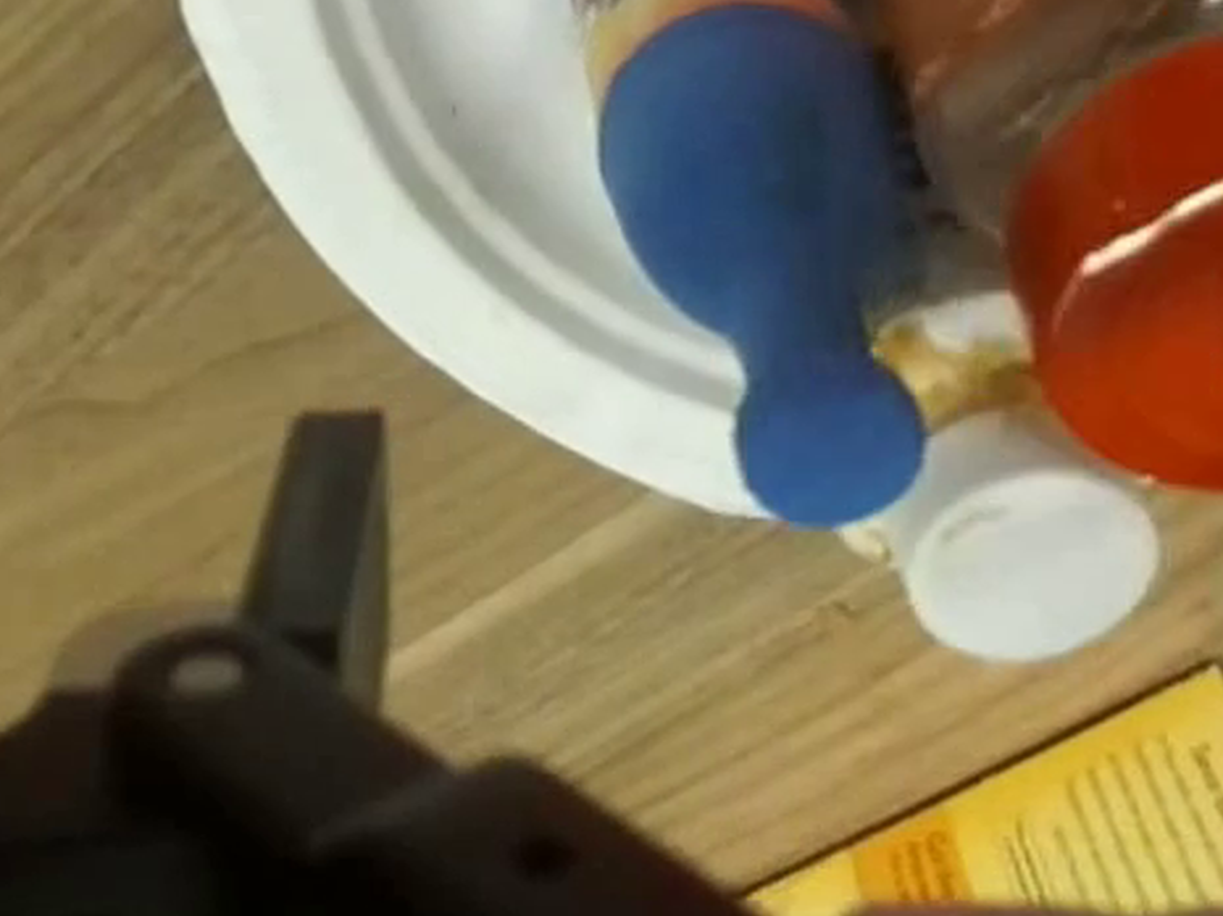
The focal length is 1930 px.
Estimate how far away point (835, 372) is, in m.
0.183
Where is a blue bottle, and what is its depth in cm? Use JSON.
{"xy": [729, 64], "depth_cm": 20.2}
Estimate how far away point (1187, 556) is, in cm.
33.5
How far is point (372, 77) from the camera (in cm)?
25.6
